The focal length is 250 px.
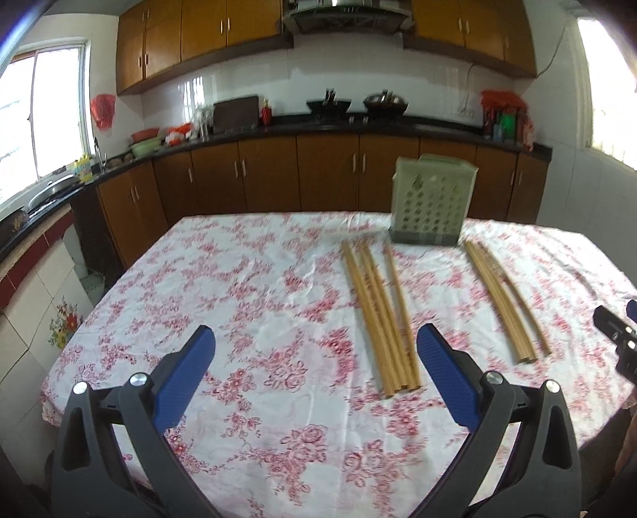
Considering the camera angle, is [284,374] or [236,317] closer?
[284,374]

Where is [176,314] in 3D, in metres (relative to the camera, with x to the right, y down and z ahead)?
(-0.179, 0.070, 0.271)

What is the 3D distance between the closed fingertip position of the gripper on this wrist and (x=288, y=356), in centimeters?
11.6

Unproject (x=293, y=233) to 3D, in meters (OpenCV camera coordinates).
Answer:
(-0.043, -0.048, 0.438)

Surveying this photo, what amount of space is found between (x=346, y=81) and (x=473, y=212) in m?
1.38

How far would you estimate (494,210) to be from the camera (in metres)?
1.42

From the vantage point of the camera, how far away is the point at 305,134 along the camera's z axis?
131.8 cm

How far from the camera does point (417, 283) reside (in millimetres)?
307

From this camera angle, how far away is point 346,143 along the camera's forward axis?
4.360 ft

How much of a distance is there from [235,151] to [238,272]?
1.34m

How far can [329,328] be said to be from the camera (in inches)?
10.01

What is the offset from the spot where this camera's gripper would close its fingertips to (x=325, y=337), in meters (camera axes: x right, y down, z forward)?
(0.008, 0.045, 0.114)

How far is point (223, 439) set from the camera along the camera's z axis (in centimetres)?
15.0

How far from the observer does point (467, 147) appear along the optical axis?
122.4 centimetres

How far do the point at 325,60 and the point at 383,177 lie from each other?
1.11m

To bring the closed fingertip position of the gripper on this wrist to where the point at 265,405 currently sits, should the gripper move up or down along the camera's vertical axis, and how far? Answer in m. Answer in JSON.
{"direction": "down", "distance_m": 0.090}

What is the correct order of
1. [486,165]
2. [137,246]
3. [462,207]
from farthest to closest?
[137,246] → [486,165] → [462,207]

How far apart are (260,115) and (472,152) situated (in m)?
1.61

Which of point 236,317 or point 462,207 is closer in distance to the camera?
point 236,317

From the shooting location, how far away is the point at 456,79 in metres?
1.37

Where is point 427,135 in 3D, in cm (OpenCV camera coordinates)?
(66.9, -75.2, 123.4)

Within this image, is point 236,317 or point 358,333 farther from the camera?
point 236,317

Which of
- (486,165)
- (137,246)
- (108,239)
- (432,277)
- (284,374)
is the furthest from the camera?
(137,246)

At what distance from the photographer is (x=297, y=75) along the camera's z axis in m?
1.54

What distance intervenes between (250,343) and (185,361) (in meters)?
0.17

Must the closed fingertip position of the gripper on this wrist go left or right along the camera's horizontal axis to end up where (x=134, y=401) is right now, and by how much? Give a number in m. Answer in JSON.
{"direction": "left", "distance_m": 0.056}

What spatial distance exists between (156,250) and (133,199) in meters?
1.38
